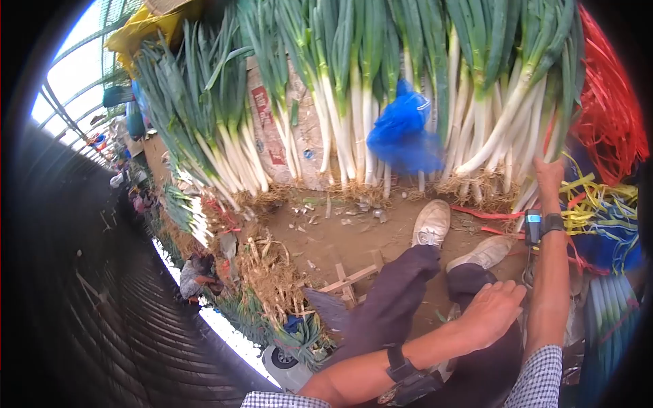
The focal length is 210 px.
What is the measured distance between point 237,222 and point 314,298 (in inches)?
37.40

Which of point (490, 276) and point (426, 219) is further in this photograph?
point (426, 219)

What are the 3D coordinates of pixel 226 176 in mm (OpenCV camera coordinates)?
(-474, -149, 808)

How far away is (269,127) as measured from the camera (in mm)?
734

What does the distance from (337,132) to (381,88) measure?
164 millimetres

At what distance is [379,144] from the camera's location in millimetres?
502

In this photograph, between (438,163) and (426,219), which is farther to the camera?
(426,219)

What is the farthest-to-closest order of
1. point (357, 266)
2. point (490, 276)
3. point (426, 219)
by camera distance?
point (357, 266) → point (426, 219) → point (490, 276)

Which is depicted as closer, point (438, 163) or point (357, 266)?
point (438, 163)

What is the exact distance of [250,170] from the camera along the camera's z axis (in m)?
0.824

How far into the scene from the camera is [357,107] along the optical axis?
0.472m

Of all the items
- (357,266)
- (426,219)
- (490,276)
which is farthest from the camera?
(357,266)

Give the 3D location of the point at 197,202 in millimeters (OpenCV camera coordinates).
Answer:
(-1189, -70, 1505)

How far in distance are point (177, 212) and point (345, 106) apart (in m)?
2.028

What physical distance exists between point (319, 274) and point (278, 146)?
2.408ft

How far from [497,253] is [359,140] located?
54.7cm

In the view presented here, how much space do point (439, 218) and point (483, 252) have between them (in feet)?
0.629

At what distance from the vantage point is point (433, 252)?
541mm

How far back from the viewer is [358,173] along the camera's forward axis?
23.39 inches

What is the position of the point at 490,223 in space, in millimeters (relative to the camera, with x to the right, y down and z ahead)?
(455, 38, 496)

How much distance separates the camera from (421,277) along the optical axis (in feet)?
1.437

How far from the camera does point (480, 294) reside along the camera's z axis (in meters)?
0.252

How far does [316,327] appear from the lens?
1379 mm
